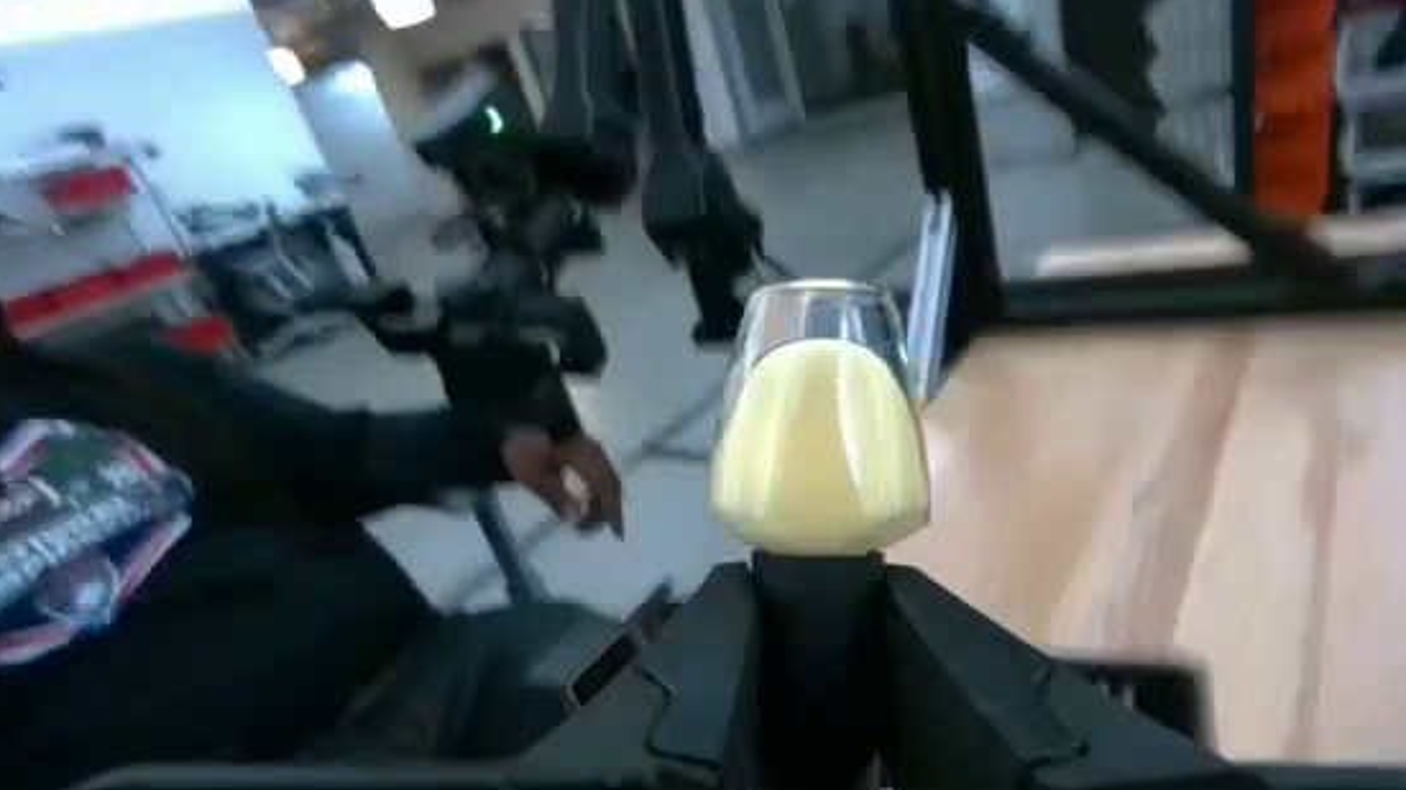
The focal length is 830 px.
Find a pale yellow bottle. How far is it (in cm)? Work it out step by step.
Location: (816, 458)
Edges: (727, 418), (916, 418)
Span in the image = 916 - 727 = 189 px
Actual span ≈ 2.3 cm
Distance from the camera = focal length · actual span / span in the image = 830 · 2.3 / 189 = 10.1 cm
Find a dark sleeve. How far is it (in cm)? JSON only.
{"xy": [361, 461], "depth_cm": 75.0}
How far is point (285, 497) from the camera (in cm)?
70.5
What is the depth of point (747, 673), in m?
0.08
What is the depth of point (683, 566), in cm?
204.6
